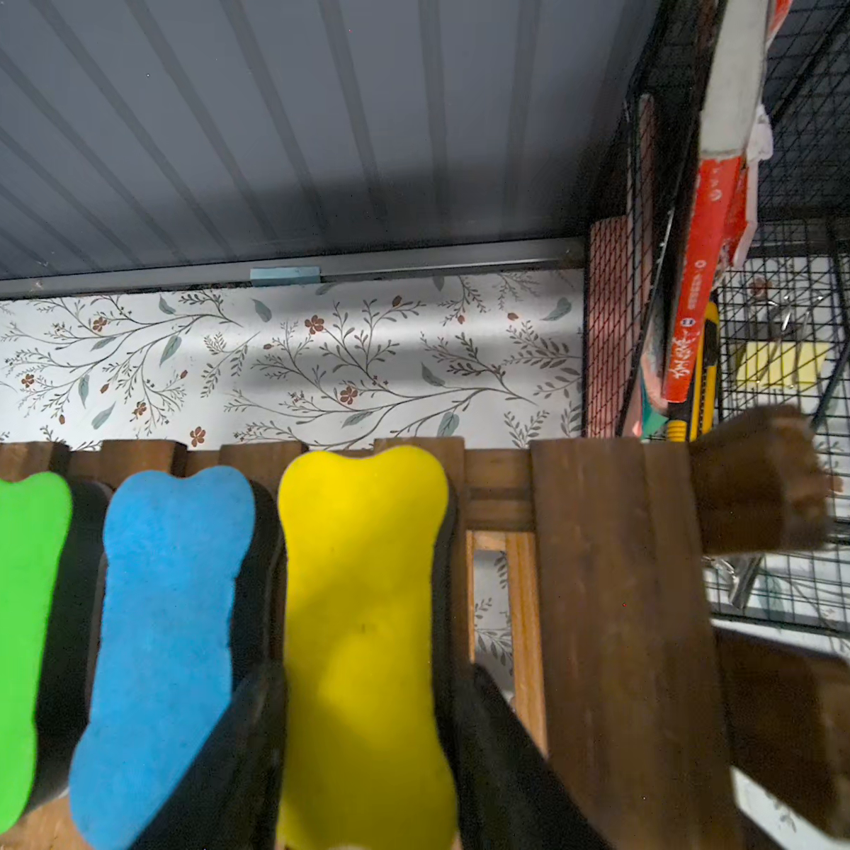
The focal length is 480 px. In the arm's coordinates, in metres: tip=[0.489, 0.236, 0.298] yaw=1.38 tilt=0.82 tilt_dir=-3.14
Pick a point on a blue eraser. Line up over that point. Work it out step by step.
Blue eraser: at (179, 523)
Spot straight below the gripper: (376, 688)
Offset right in the picture ≈ -0.045 m
Offset up in the picture ≈ 0.030 m
Picture right, in the arm's axes = (cos(yaw), sin(yaw)) = (cos(1.38), sin(1.38)) = (0.190, 0.982)
Picture up, in the arm's axes = (-sin(yaw), cos(yaw)) = (-0.982, 0.190)
Move = offset right * picture right + offset up * picture up = -0.045 * (0.190, 0.982) + 0.030 * (-0.982, 0.190) = (-0.038, -0.038) m
Goal = tip + move = (0.489, 0.236) + (-0.038, -0.038) = (0.451, 0.198) m
Distance to move = sqrt((-0.038)^2 + (-0.038)^2) = 0.054 m
Lined up to begin with (within 0.02 m)? 0.054 >= 0.02, so no
